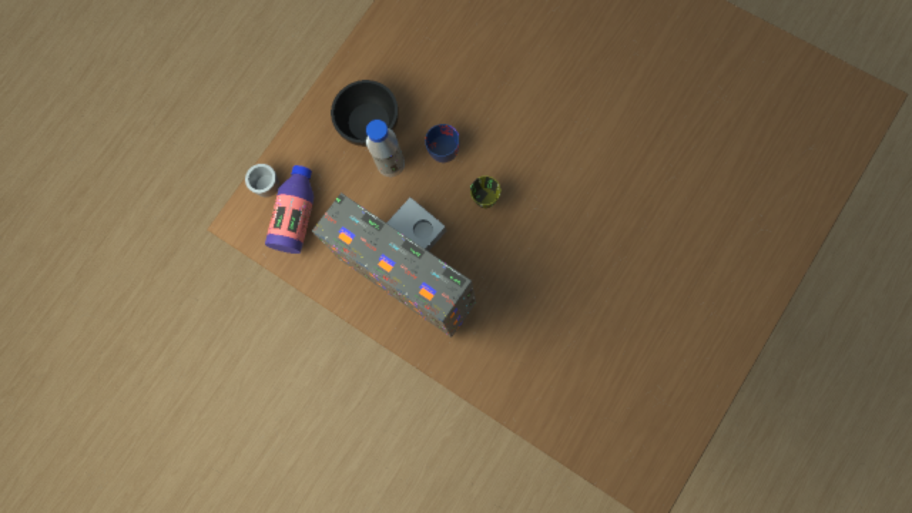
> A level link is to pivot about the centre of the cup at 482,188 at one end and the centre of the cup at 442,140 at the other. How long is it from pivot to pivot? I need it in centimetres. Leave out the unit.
10.8
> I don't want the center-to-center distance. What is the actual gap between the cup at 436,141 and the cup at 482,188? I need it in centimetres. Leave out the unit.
5.8
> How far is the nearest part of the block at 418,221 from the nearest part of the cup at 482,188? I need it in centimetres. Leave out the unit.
5.9
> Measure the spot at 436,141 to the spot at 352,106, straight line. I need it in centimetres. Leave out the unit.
15.1
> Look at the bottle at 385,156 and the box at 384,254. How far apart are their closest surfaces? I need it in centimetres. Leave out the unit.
8.8
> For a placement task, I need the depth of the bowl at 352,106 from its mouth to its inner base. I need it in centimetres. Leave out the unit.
4.1
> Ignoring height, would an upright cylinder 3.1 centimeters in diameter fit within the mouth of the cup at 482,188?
Yes
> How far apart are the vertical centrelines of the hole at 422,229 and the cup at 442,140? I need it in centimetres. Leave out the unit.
14.4
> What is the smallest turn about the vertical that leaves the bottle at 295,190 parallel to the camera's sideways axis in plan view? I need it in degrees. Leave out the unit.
79
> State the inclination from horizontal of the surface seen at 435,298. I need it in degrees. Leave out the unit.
0
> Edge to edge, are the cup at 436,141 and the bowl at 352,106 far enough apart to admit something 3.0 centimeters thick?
Yes
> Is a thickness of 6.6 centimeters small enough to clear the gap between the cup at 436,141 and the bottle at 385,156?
No
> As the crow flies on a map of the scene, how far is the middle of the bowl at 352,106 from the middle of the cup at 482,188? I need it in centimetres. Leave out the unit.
23.1
